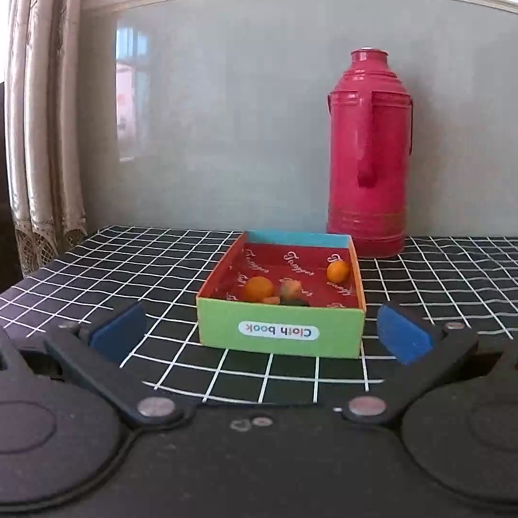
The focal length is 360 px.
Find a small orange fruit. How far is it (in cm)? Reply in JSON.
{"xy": [257, 287], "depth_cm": 41.9}
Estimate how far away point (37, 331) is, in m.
0.342
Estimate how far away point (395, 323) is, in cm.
11.7
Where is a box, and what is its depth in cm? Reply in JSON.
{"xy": [326, 328], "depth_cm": 31.6}
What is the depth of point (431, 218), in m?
0.699
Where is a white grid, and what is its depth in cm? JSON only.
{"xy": [478, 283], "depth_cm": 46.8}
